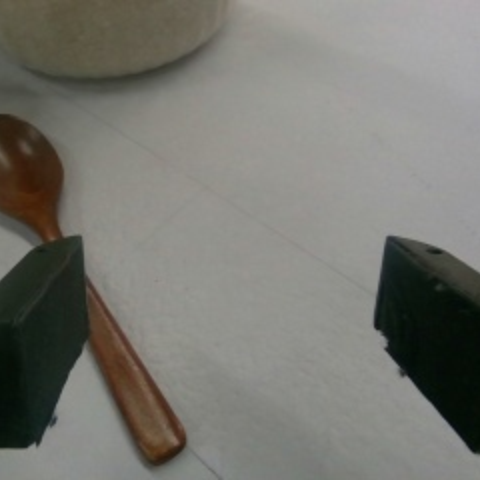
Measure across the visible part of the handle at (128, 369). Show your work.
Real span: about 1.4 cm
Edge pixels: (107, 383), (141, 362)
Apparent span = sqrt((141 - 107)^2 + (383 - 362)^2) = 40 px
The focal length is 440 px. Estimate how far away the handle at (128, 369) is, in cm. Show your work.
Depth = focal length * real span / apparent span = 440 * 1.4 / 40 = 15.4 cm
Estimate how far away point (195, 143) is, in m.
0.233
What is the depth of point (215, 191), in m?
0.213
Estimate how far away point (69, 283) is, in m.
0.089
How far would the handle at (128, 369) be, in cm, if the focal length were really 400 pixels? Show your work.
Depth = focal length * real span / apparent span = 400 * 1.4 / 40 = 14.0 cm
